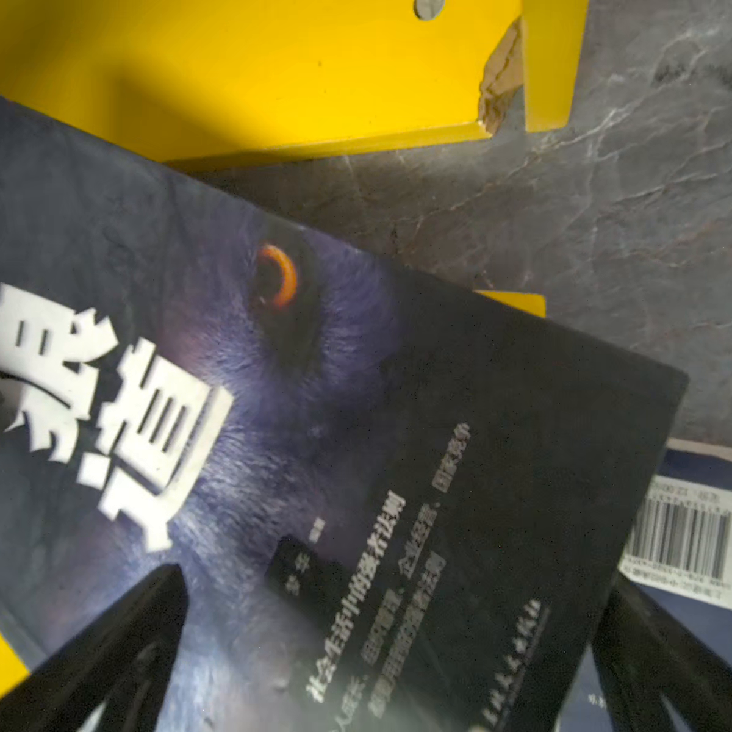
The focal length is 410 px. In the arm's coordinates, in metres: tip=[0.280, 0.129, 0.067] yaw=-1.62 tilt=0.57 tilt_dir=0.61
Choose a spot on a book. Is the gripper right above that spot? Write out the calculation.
Book: pixel (293, 420)
Going straight down, the gripper lands at: (378, 587)
Error right in the picture ≈ -0.024 m
Error up in the picture ≈ 0.035 m
Picture right, in the arm's axes = (cos(yaw), sin(yaw)) = (cos(-1.62), sin(-1.62)) = (-0.049, -0.999)
Picture up, in the arm's axes = (-sin(yaw), cos(yaw)) = (0.999, -0.049)
Move = error right × picture right + error up × picture up = -0.024 × (-0.049, -0.999) + 0.035 × (0.999, -0.049) = (0.036, 0.022) m
New position = tip + move = (0.280, 0.129) + (0.036, 0.022) = (0.316, 0.151) m
Distance to move = √(0.036² + 0.022²) = 0.042 m
Lined up (within 0.02 m)? 0.042 ≥ 0.02, so no
